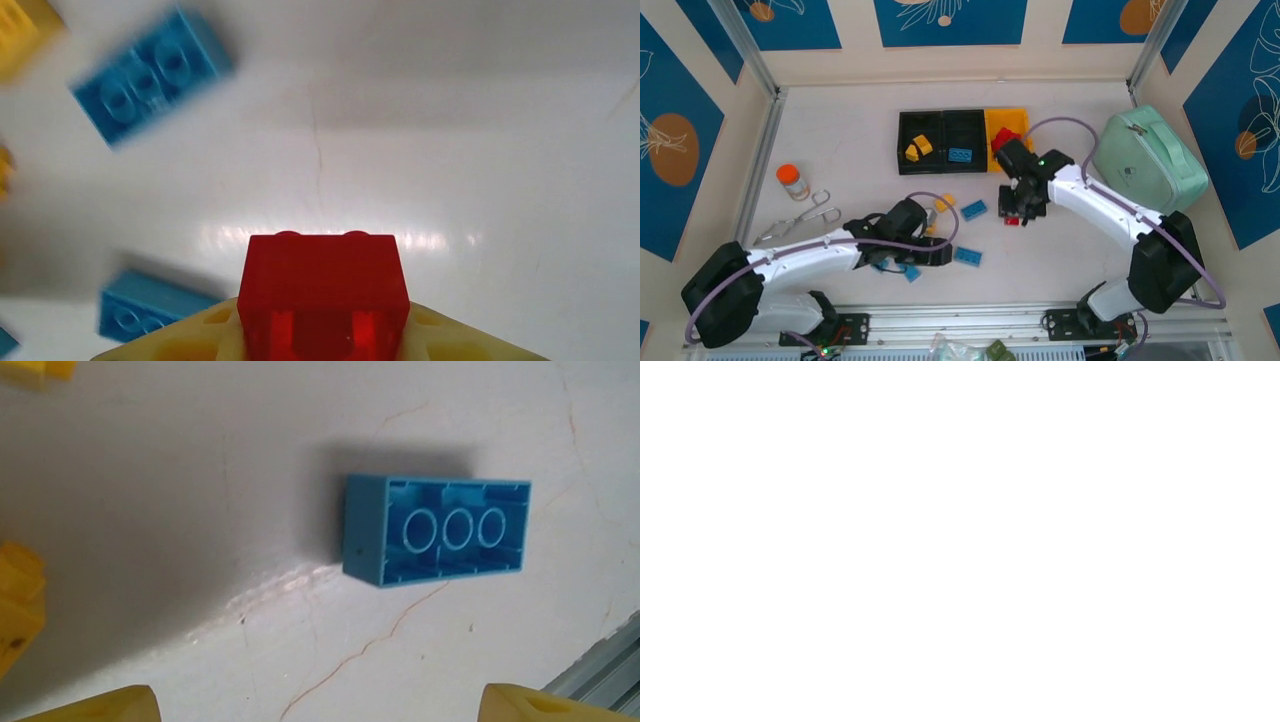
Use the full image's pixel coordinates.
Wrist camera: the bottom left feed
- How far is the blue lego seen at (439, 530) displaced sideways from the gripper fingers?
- Best guess: 0.037 m right.
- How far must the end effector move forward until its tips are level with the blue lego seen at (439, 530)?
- Something like 0.059 m.
